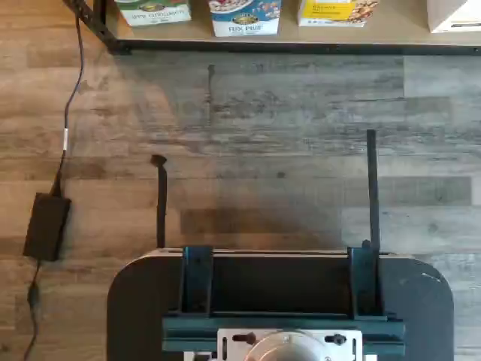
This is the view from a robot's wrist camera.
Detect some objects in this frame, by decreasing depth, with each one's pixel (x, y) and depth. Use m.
1. black power adapter: [44, 235], 0.985 m
2. blue cereal box: [229, 17], 0.824 m

